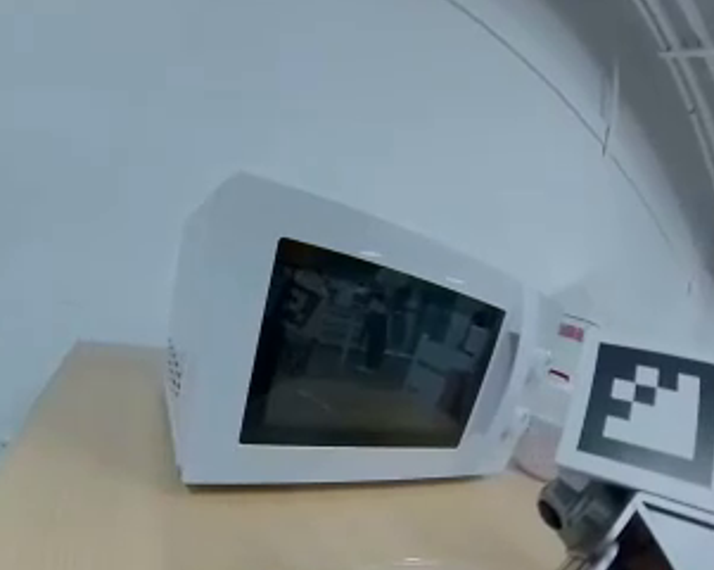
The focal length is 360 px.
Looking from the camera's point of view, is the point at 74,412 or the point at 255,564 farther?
the point at 74,412

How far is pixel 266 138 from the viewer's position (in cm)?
98.7

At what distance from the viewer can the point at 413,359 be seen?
338 mm

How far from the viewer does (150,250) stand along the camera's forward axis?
2.720ft

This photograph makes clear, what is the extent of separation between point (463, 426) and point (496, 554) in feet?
0.487

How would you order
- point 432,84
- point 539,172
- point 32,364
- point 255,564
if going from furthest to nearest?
point 539,172 > point 432,84 > point 32,364 > point 255,564

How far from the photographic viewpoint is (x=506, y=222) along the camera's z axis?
1539 mm

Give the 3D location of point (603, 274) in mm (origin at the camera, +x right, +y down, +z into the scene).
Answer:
(1467, -136, 2076)

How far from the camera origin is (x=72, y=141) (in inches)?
28.38

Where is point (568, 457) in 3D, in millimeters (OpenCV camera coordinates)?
(81, 58, 118)

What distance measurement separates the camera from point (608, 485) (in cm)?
11.4

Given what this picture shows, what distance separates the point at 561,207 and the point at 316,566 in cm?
196.1

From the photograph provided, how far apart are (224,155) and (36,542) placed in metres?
0.951

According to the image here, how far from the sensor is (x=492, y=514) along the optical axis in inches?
13.93

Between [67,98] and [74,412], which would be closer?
[74,412]

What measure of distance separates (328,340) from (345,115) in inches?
39.40

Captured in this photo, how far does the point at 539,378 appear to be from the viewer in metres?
0.432

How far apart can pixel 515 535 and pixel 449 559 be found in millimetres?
121

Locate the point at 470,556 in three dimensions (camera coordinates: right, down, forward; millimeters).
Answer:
(114, 231, 259)

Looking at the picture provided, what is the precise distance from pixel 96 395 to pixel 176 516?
0.907 feet

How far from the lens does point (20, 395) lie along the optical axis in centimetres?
64.4

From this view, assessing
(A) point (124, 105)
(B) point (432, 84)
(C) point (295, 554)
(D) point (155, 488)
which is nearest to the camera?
(C) point (295, 554)

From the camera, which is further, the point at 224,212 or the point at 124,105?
the point at 124,105
